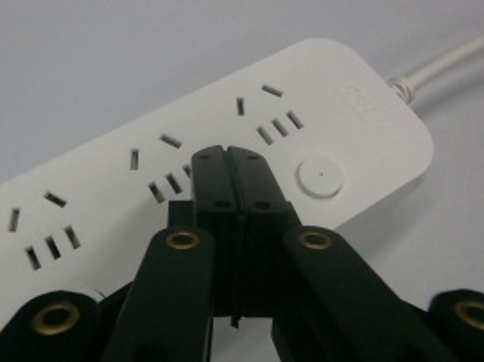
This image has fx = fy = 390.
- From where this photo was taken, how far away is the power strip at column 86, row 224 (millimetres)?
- Around 121 millimetres.
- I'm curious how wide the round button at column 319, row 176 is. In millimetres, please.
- Around 15 millimetres.
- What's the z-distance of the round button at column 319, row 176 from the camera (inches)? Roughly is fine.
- Around 5 inches.
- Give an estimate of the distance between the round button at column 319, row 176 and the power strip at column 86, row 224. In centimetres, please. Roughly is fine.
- Around 8 centimetres.
